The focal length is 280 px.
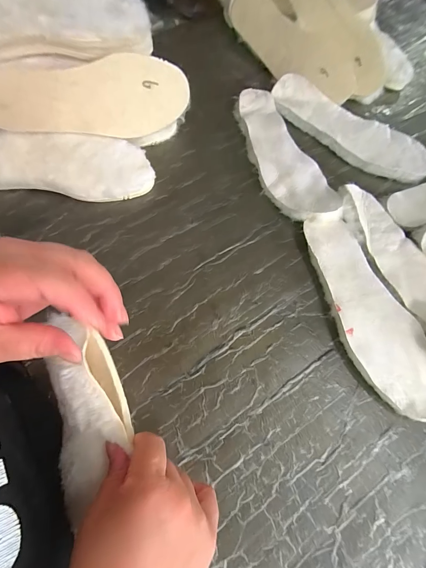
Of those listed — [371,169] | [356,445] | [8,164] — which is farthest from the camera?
[371,169]

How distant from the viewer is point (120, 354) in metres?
0.324

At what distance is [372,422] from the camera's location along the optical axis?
318 mm

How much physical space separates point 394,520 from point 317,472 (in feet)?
0.270

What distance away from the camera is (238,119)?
1.552 ft

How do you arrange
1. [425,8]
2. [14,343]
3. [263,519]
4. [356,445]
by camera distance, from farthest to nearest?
1. [425,8]
2. [356,445]
3. [263,519]
4. [14,343]

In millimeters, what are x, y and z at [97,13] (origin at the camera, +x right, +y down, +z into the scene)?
(-144, -334, 359)

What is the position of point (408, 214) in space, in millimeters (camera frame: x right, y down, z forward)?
(278, -99, 415)

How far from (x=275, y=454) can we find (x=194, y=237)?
0.281m

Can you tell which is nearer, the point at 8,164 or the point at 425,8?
the point at 8,164

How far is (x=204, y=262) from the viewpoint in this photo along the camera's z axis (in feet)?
1.250

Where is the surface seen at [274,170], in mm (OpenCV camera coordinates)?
(91, -170, 433)

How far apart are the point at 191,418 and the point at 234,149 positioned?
39.9 cm

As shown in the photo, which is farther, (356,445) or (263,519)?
(356,445)

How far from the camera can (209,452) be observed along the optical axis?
0.964 ft

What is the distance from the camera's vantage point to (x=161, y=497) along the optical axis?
6.63 inches

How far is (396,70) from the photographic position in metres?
0.528

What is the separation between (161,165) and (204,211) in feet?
0.360

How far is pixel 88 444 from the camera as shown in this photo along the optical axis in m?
0.221

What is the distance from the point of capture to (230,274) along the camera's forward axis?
0.379 meters

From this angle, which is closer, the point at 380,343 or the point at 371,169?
the point at 380,343

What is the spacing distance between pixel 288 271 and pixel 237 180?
0.164m

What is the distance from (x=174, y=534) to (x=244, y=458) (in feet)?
0.480
